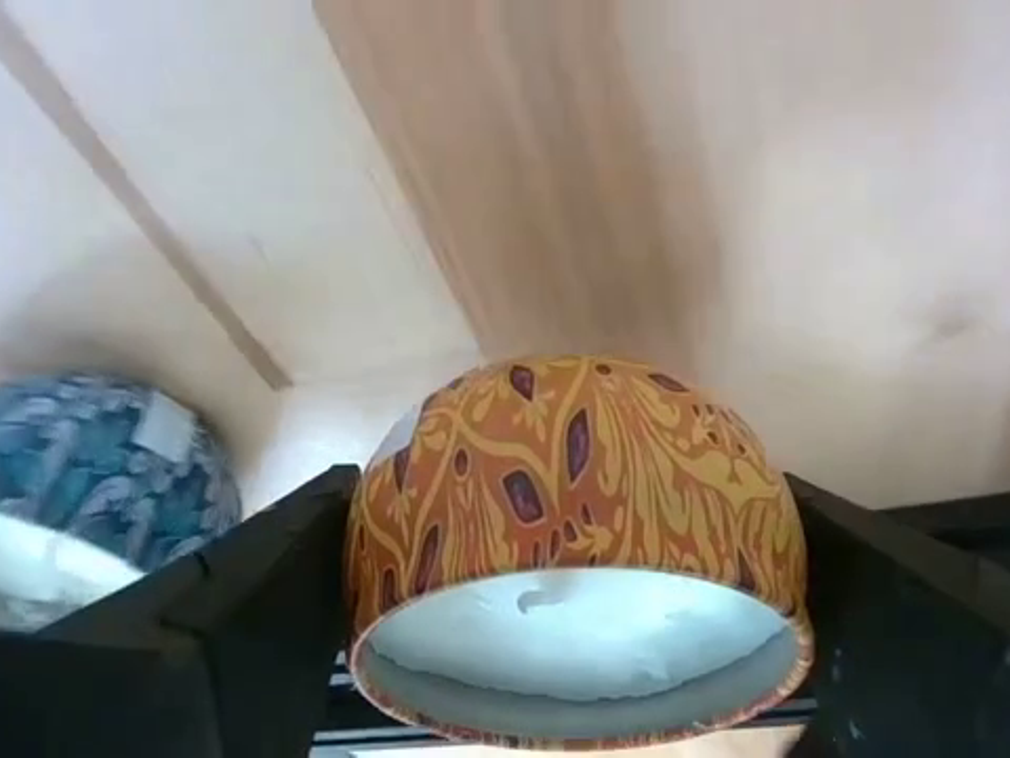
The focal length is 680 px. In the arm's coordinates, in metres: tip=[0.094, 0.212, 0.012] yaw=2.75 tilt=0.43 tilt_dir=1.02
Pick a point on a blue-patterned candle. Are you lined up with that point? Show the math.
Blue-patterned candle: at (45, 495)
Going straight down, the gripper lands at: (565, 496)
Gap right in the picture ≈ -0.081 m
Gap up in the picture ≈ 0.002 m
Picture right, in the arm's axes = (cos(yaw), sin(yaw)) = (cos(2.75), sin(2.75)) = (-0.924, 0.382)
Picture up, in the arm's axes = (-sin(yaw), cos(yaw)) = (-0.382, -0.924)
Move = gap right × picture right + gap up × picture up = -0.081 × (-0.924, 0.382) + 0.002 × (-0.382, -0.924) = (0.074, -0.033) m
Goal = tip + move = (0.094, 0.212) + (0.074, -0.033) = (0.168, 0.179) m
Length of the move = √(0.074² + (-0.033)²) = 0.081 m
Lined up (within 0.02 m)? 0.081 ≥ 0.02, so no
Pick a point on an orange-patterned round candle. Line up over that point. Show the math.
Orange-patterned round candle: at (571, 529)
Going straight down, the gripper lands at: (565, 496)
Gap right in the picture ≈ -0.001 m
Gap up in the picture ≈ 0.032 m (measured in the arm's xy plane; from this camera angle, the point appears below the landing spot)
Picture right, in the arm's axes = (cos(yaw), sin(yaw)) = (cos(2.75), sin(2.75)) = (-0.924, 0.382)
Picture up, in the arm's axes = (-sin(yaw), cos(yaw)) = (-0.382, -0.924)
Move = gap right × picture right + gap up × picture up = -0.001 × (-0.924, 0.382) + 0.032 × (-0.382, -0.924) = (-0.011, -0.030) m
Goal = tip + move = (0.094, 0.212) + (-0.011, -0.030) = (0.083, 0.182) m
Length of the move = √((-0.011)² + (-0.030)²) = 0.032 m
Lined up before moving (within 0.02 m)? 0.032 ≥ 0.02, so no
